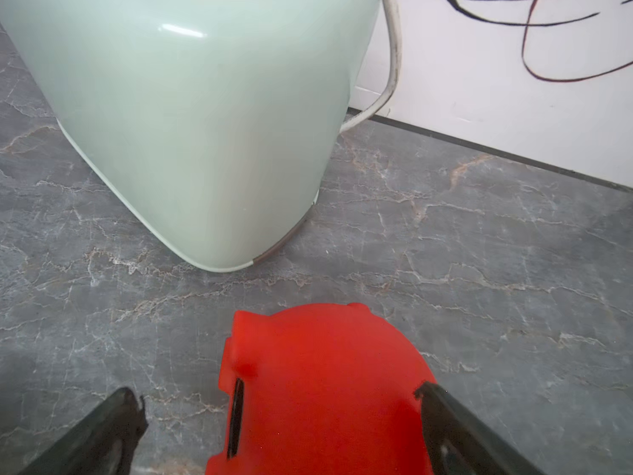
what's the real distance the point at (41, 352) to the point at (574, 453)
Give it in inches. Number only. 13.8
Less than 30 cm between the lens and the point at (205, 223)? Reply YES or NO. YES.
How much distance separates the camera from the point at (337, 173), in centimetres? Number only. 28.3
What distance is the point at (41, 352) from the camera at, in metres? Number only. 0.156
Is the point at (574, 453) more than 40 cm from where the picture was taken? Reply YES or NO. NO.
